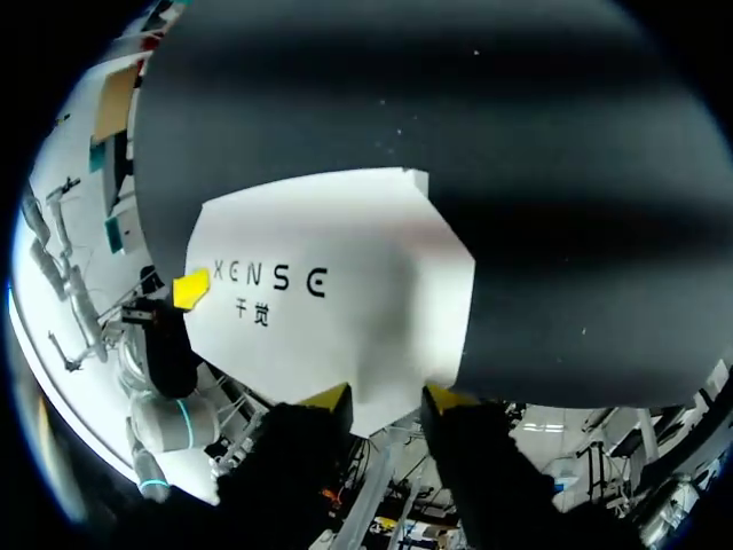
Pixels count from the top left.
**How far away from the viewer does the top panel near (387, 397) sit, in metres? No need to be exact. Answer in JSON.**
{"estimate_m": 0.13}

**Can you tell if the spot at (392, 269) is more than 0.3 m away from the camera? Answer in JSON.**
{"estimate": false}

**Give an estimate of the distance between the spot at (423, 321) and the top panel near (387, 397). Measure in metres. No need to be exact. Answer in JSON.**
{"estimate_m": 0.05}

